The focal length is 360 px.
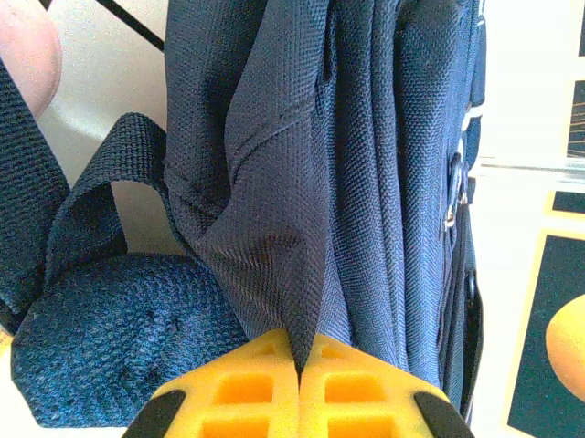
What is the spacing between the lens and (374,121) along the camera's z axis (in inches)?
3.82

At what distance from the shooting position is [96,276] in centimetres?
10.9

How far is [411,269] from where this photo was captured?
11.8 centimetres

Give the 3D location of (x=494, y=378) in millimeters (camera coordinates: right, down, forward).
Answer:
(327, 253, 575)

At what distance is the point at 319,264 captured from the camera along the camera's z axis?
0.081 metres

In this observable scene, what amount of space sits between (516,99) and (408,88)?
463mm

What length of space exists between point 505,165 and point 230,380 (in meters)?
0.694

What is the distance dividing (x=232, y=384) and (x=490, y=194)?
27.42 inches

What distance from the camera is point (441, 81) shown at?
0.331ft

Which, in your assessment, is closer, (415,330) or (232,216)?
(232,216)

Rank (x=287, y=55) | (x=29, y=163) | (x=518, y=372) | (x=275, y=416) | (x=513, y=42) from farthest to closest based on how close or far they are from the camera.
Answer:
(x=518, y=372)
(x=513, y=42)
(x=29, y=163)
(x=287, y=55)
(x=275, y=416)

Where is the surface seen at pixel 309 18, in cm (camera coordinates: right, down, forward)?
(0.4, -4.3, 7.7)

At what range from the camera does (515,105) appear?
1.565 ft

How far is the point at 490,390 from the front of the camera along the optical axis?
57.3 centimetres

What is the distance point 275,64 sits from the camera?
79 mm

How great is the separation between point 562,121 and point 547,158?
0.120 meters

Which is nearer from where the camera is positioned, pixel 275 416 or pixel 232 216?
pixel 275 416

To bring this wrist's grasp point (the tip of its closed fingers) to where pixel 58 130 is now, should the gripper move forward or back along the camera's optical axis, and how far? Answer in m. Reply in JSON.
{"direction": "forward", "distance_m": 0.030}

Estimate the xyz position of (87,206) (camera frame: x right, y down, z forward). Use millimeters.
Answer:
(-63, -4, 110)

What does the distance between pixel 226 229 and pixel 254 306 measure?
0.022 meters

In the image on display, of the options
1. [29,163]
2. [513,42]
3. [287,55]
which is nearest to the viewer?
[287,55]

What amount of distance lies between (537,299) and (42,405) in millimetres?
669

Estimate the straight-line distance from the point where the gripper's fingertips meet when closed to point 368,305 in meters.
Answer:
0.027

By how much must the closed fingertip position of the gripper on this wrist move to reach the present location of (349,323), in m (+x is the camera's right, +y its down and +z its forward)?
(0.017, -0.003, 0.017)

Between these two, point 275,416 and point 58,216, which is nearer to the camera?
point 275,416

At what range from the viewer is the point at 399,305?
0.116 m

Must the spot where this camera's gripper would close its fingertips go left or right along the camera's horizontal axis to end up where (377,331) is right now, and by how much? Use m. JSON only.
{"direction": "right", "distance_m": 0.025}
